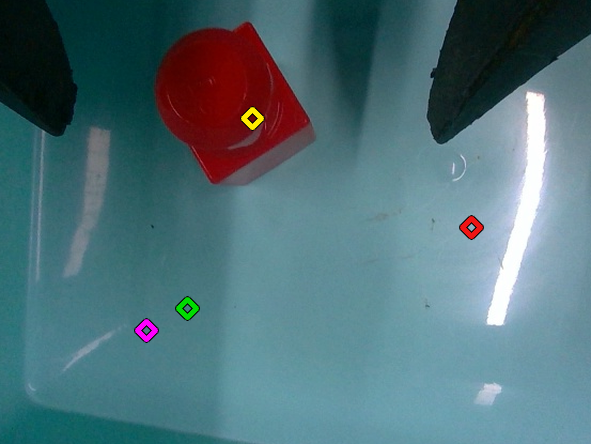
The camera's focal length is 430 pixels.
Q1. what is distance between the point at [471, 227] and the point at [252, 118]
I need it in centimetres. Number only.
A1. 9

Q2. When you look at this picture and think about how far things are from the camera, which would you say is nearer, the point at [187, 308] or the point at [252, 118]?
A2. point at [252, 118]

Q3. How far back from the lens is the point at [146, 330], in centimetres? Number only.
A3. 16

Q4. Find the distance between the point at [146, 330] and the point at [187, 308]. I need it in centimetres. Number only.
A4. 2

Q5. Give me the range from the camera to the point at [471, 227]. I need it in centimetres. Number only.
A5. 14

